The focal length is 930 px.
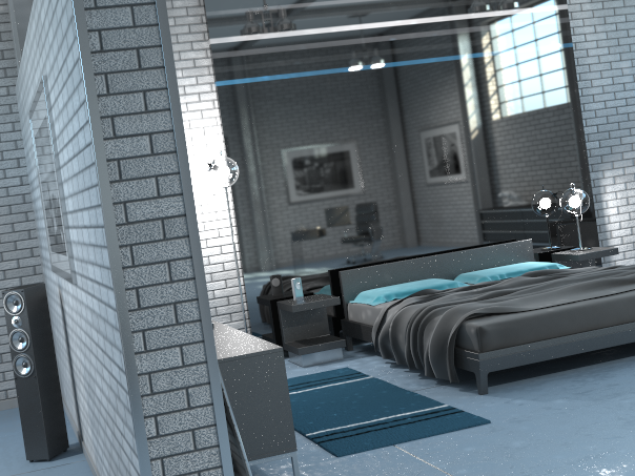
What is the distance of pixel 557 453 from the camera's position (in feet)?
14.8

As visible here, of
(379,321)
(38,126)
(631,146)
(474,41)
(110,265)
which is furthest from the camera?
(631,146)

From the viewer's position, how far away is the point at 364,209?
26.4ft

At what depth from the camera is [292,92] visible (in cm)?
782

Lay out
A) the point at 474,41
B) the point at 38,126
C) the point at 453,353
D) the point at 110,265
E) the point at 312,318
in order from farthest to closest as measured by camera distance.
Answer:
1. the point at 474,41
2. the point at 312,318
3. the point at 453,353
4. the point at 38,126
5. the point at 110,265

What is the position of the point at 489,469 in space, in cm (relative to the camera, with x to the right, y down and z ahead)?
(79, 106, 441)

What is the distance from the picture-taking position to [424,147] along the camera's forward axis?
824 centimetres

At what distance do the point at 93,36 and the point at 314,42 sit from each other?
16.5 ft

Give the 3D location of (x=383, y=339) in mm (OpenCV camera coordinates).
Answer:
(473, 742, 6882)

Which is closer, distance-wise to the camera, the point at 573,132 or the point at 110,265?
the point at 110,265

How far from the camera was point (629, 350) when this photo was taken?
6536 mm

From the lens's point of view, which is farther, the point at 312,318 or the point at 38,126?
the point at 312,318

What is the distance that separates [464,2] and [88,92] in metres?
5.97

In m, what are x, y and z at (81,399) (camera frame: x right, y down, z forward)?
(-1.34, 0.92, 5.23)

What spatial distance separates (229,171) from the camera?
23.5 feet

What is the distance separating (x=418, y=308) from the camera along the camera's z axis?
21.5ft

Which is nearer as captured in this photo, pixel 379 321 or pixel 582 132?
pixel 379 321

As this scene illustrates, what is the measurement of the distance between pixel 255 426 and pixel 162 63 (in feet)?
6.31

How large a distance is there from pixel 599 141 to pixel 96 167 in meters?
6.92

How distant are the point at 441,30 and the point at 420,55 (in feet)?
0.99

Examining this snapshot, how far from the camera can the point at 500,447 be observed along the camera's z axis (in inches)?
186

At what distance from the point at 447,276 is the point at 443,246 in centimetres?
30

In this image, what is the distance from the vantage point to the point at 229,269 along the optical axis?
7805mm
